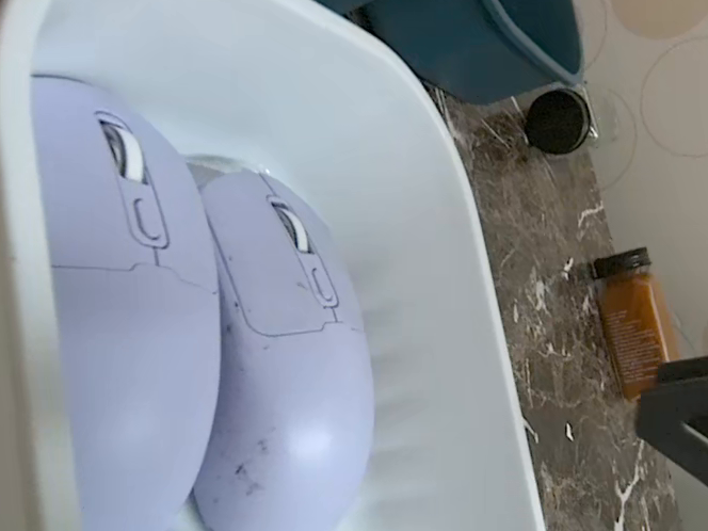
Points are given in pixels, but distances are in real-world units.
how far the spot at (240, 71) from the spot at (253, 203) About 34 mm.
Depth of the spot at (610, 216) from the viewer? About 706 mm.
Given the spot at (576, 100) and the spot at (253, 203), return the one farther from the camera. The spot at (576, 100).
